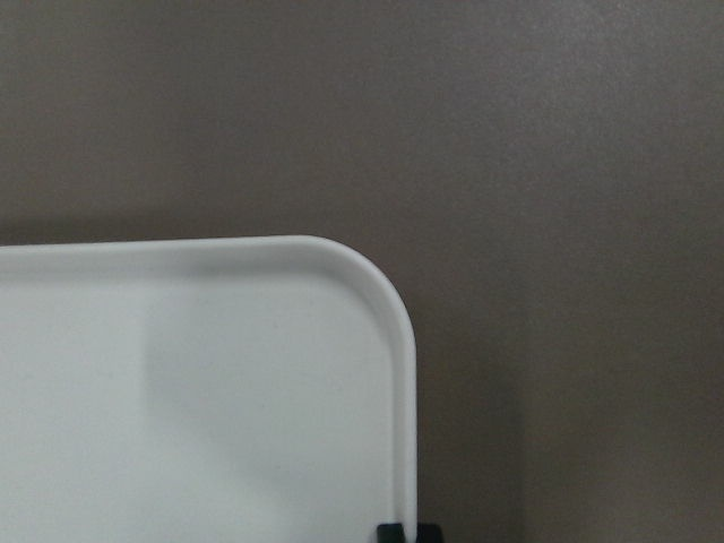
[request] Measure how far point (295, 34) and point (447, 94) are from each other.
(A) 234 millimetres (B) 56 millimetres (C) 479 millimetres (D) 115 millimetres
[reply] (B)
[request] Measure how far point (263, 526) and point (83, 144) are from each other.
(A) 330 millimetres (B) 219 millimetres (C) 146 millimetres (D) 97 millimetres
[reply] (C)
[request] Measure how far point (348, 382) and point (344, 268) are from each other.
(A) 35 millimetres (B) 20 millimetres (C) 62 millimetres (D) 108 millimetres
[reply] (A)
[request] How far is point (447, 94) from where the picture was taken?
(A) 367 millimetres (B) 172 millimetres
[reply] (B)
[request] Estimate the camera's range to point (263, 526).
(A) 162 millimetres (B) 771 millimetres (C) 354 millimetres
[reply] (A)
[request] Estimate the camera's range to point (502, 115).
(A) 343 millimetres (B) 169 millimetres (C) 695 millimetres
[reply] (B)
